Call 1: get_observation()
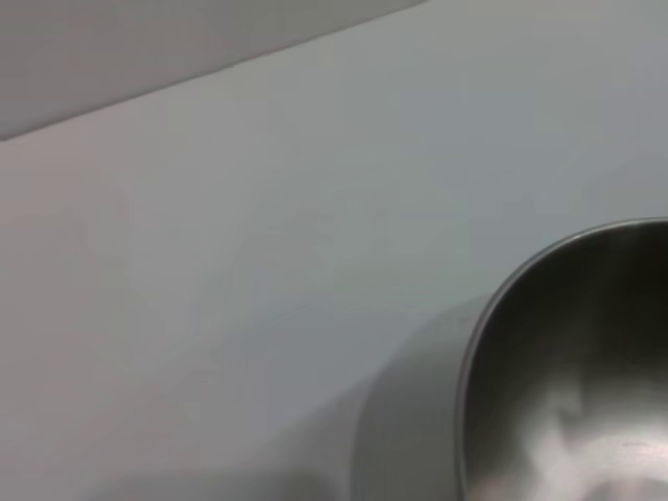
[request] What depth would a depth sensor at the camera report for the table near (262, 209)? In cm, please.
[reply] 39.3 centimeters.
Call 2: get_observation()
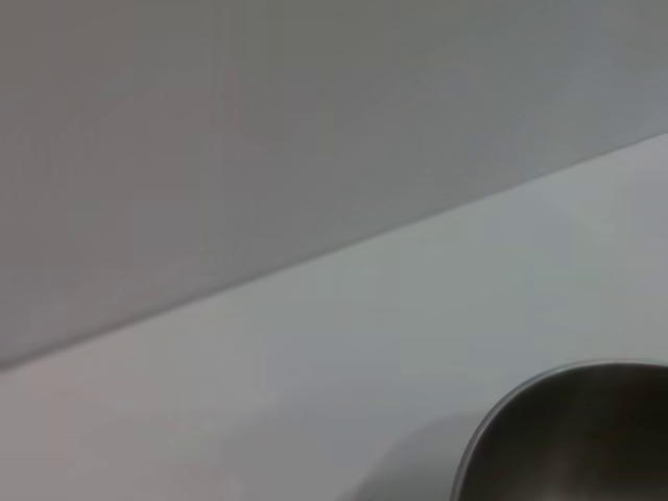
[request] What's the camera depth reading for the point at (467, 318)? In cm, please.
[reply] 42.8 centimeters.
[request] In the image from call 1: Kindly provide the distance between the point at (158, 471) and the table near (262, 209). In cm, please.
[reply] 16.4 centimeters.
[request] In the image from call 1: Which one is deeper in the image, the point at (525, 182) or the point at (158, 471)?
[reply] The point at (525, 182).
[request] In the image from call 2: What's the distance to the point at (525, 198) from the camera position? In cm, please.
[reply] 53.0 centimeters.
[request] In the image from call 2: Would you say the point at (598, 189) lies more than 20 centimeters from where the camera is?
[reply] Yes.
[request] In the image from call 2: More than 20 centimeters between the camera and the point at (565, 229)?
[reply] Yes.
